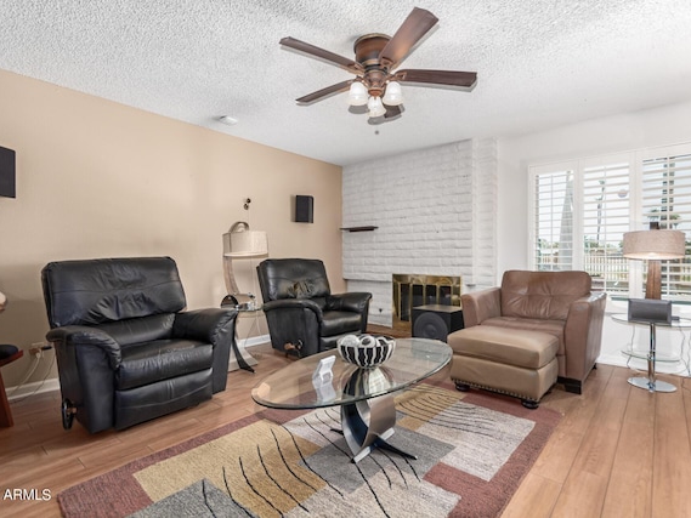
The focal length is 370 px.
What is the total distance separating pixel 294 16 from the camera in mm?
2031

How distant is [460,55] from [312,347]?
8.36 ft

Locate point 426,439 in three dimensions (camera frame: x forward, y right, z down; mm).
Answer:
(2009, 449, 993)

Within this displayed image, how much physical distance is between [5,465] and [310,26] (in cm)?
281

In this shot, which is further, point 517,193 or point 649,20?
point 517,193

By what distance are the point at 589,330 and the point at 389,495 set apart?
1.98 metres

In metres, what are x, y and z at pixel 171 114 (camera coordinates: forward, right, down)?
(3.49, -1.62, -1.35)

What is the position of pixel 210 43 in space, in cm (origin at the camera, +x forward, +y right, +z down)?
(230, -83, -134)

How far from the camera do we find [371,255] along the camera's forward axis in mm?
5152

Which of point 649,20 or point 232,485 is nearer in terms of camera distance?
point 232,485

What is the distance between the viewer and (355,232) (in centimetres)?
530

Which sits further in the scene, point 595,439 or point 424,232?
point 424,232

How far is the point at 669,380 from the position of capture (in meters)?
2.93

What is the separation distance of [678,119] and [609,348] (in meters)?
2.12

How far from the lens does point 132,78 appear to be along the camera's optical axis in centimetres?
278

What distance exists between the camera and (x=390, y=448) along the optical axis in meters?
1.88

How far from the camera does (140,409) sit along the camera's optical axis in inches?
86.1

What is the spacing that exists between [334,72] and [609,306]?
3229mm

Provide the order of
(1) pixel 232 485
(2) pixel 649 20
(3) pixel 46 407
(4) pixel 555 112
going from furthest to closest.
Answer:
1. (4) pixel 555 112
2. (3) pixel 46 407
3. (2) pixel 649 20
4. (1) pixel 232 485

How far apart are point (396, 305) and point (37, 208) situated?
3.79 meters

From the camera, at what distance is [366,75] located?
2.07 metres

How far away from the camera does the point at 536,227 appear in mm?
3899

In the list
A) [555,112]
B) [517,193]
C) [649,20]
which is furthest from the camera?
[517,193]
